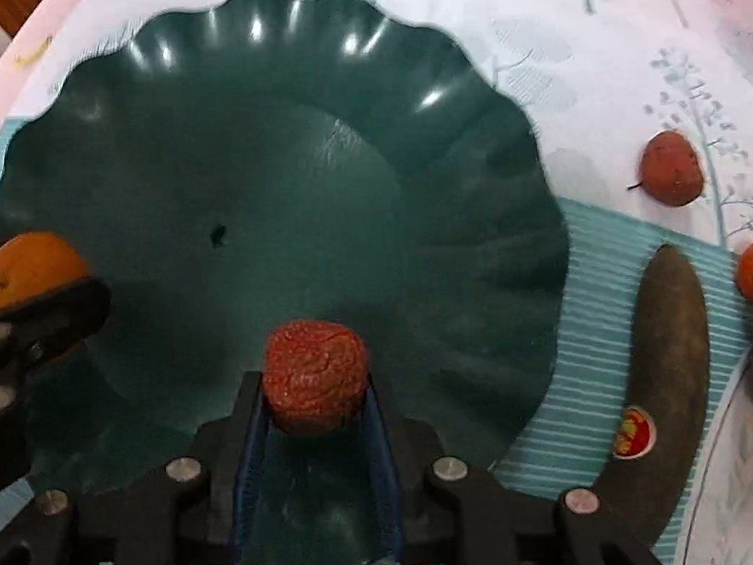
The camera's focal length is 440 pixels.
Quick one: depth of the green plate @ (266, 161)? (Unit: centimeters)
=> Depth: 16.8 centimeters.
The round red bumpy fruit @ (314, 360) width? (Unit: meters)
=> I'd say 0.026 meters.
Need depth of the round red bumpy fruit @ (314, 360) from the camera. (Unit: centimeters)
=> Approximately 10.8 centimeters.
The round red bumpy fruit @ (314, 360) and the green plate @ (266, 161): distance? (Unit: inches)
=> Best guess: 3.5 inches.
